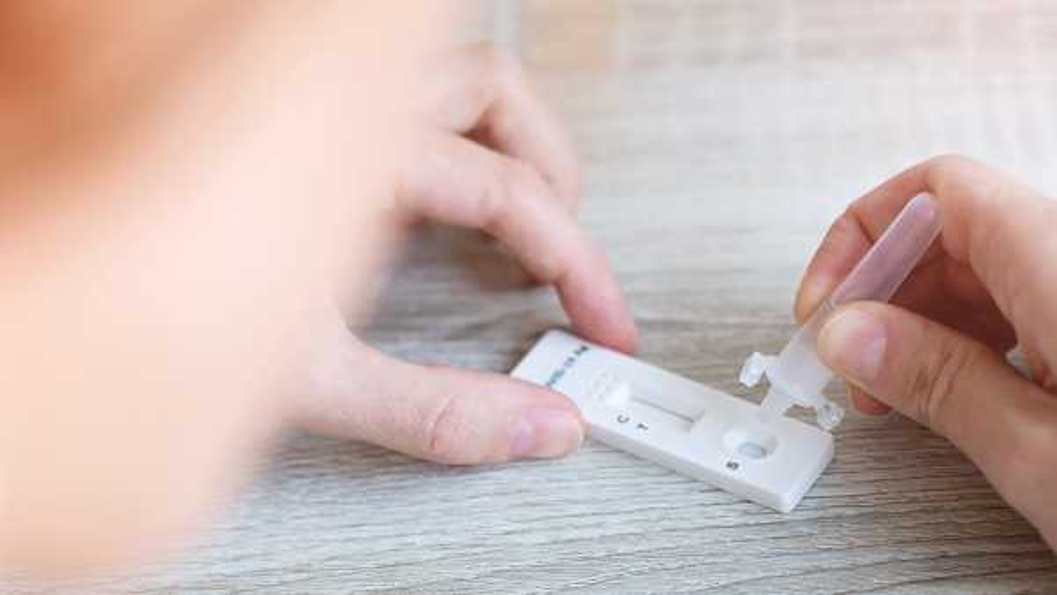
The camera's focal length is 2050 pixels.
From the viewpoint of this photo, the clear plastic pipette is 45 centimeters away.
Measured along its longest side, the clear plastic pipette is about 6 centimeters.
